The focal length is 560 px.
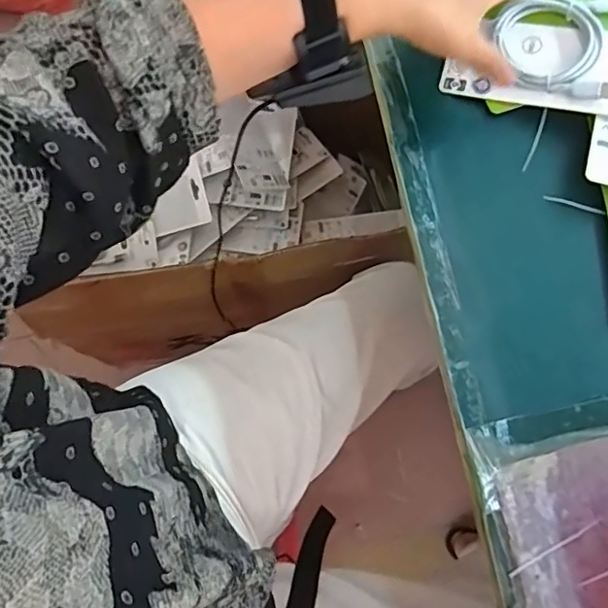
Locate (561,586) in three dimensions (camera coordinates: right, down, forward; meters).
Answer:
(0.159, 0.172, 0.351)

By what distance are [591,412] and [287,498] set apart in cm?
30.1

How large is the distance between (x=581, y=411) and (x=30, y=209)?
36.0 centimetres

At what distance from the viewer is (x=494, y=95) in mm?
426

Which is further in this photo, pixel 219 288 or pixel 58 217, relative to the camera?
pixel 219 288

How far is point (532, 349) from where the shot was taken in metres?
0.391

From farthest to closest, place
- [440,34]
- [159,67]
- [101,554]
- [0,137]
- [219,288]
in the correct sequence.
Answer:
[219,288]
[440,34]
[159,67]
[0,137]
[101,554]

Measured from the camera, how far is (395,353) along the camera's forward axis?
1.987 ft

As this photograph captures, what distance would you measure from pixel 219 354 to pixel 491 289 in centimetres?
30.3

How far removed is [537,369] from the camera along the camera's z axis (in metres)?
0.387

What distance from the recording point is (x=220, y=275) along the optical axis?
69.9 cm

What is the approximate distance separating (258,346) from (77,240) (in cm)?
28.8

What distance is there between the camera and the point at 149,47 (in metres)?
0.309

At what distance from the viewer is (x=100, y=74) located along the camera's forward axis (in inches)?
11.99

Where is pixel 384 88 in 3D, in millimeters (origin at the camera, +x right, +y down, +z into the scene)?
(65, -175, 438)

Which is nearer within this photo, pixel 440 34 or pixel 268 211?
pixel 440 34

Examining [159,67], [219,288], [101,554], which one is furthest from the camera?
[219,288]

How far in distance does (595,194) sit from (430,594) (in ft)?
1.338

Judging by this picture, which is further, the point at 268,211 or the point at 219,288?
the point at 268,211

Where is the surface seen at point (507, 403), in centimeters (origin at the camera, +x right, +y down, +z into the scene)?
(13.9, 6.7, 38.2)

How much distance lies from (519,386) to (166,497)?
239mm

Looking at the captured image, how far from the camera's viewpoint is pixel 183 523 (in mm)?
333

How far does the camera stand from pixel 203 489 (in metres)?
0.397
